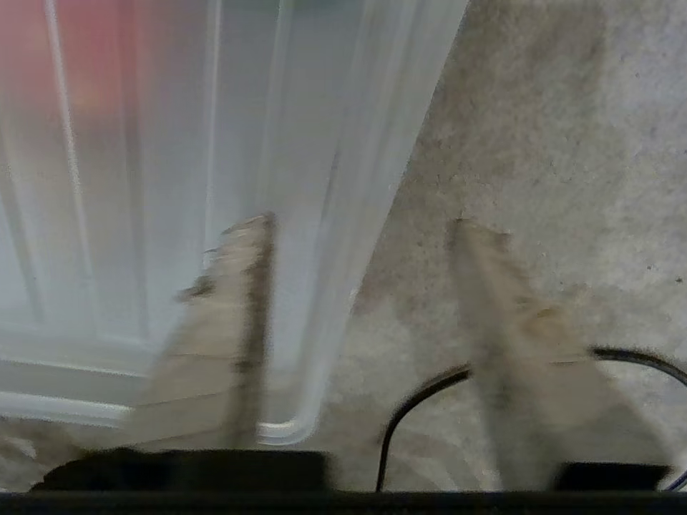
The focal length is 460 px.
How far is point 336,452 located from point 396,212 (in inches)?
9.95

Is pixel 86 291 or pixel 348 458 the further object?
pixel 348 458

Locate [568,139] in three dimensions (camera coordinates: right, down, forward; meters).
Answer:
(0.085, -0.044, 0.177)

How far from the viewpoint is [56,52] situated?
0.16 meters

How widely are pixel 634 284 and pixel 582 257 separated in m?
0.03

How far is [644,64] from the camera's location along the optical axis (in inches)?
6.18

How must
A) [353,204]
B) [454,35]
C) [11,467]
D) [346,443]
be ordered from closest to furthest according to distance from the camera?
1. [454,35]
2. [353,204]
3. [346,443]
4. [11,467]

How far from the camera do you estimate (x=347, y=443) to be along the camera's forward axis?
1.197 ft

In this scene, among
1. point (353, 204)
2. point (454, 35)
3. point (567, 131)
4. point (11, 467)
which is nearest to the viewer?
point (454, 35)

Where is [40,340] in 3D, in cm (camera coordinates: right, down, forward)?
(-19.2, 5.3, 28.0)

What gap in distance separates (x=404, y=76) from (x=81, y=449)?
1.438 ft

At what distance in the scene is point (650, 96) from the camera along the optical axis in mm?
164

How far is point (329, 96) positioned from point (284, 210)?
0.06 m

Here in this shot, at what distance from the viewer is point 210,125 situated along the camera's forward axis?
178 mm

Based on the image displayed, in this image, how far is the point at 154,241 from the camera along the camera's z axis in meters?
0.22

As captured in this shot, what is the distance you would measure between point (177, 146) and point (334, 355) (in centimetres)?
15.7

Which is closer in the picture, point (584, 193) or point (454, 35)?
point (454, 35)

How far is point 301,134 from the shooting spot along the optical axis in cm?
18.0

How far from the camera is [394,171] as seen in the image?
0.620 feet

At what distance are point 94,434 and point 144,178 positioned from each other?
299 mm

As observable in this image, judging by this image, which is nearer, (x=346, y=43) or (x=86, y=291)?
(x=346, y=43)

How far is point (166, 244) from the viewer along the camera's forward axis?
0.22m

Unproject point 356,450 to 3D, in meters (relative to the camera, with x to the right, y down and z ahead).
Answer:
(0.010, 0.157, 0.374)
